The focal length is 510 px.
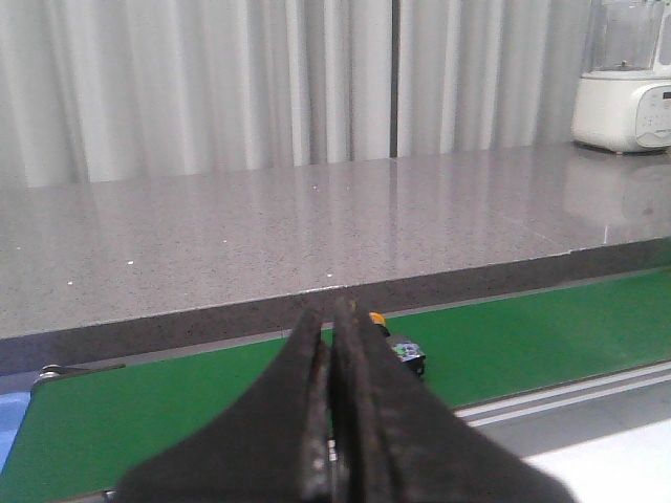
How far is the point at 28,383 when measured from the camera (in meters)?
0.52

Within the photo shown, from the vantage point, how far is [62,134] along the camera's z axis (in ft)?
3.52

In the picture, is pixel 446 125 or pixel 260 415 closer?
pixel 260 415

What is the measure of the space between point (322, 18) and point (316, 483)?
1.20 metres

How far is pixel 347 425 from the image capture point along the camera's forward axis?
0.305ft

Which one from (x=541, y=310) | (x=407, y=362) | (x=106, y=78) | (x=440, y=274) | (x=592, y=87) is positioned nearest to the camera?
(x=407, y=362)

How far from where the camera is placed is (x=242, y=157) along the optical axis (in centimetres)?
118.3

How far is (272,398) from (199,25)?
1.14m

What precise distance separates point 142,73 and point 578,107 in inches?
41.46

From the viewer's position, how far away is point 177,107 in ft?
3.62

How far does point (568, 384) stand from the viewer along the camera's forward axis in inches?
17.23

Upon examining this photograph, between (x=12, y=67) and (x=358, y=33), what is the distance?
70.9 centimetres

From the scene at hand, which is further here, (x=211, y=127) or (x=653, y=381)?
(x=211, y=127)

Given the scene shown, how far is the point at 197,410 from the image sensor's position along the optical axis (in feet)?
1.40

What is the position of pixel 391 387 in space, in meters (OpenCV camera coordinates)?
(0.009, 0.025, 0.082)

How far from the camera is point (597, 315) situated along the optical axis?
537 mm

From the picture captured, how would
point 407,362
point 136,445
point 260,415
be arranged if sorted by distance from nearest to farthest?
1. point 260,415
2. point 136,445
3. point 407,362

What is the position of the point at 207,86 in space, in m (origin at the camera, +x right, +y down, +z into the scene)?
(-0.282, -0.309, 1.124)

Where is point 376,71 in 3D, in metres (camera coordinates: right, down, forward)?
(0.094, -0.366, 1.204)

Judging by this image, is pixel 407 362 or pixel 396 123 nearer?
pixel 407 362

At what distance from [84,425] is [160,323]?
13.6 centimetres

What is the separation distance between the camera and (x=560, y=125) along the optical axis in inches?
55.88

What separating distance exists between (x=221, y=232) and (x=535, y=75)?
972 millimetres
